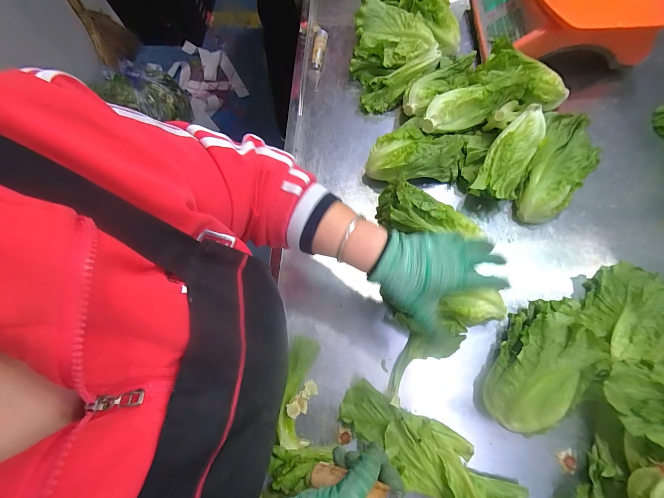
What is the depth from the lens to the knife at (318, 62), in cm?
64.5
